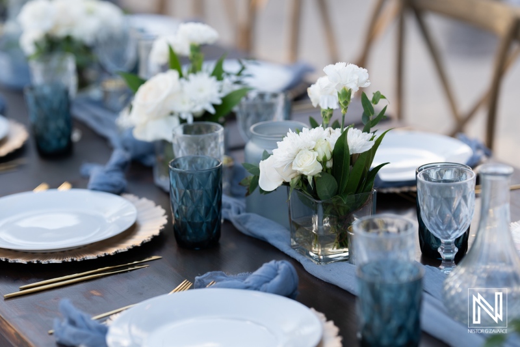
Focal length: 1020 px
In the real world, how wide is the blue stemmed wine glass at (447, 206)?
Best guess: 0.07 m.

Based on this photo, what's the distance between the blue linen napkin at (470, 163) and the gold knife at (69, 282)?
They're about 0.74 m apart.

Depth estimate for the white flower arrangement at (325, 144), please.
I'd estimate 1.37 m.

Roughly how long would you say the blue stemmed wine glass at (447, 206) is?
My estimate is 0.14 m.

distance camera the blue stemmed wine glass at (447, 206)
About 1.34 m from the camera.

